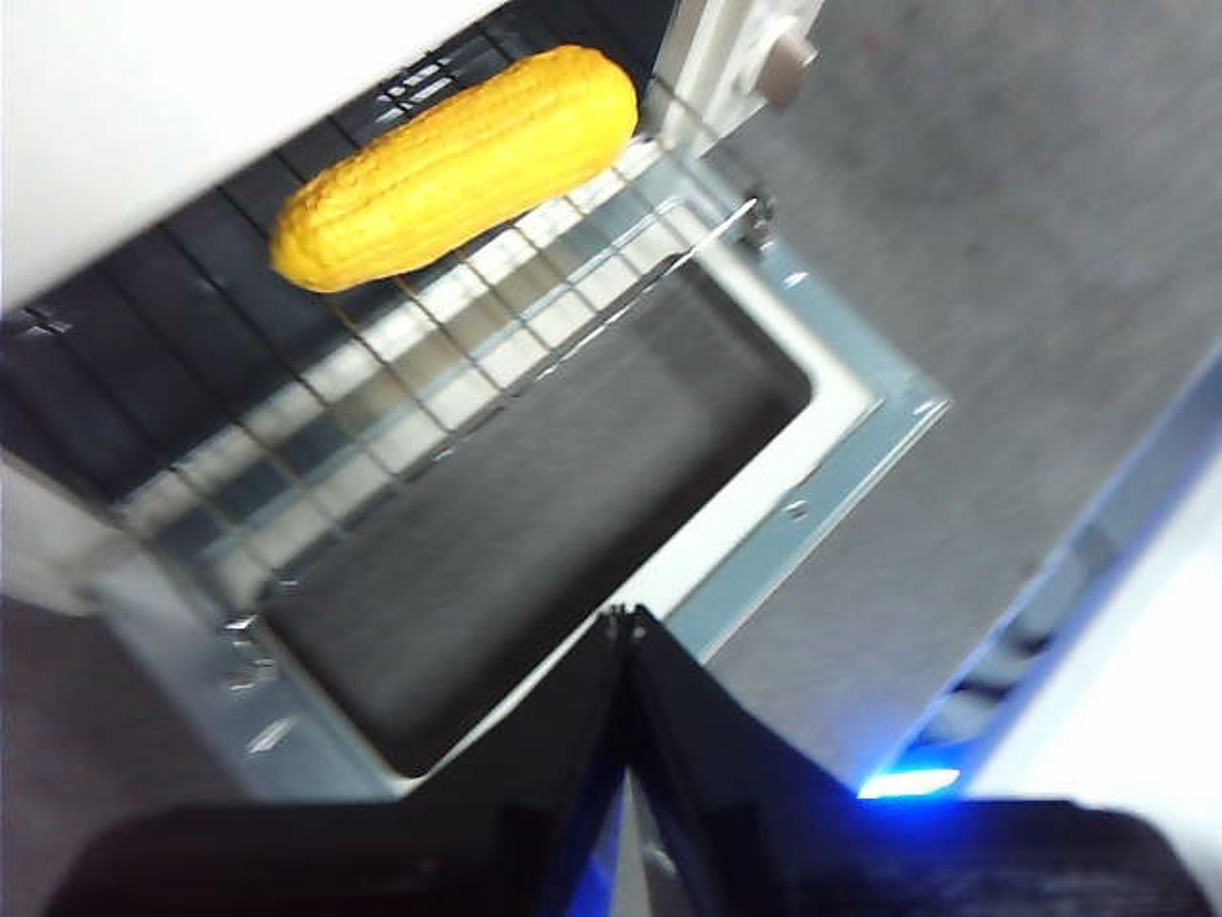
Figure out the length of the corn. Answer in inches. Reply in plain English.
Answer: It's 5.5 inches long.
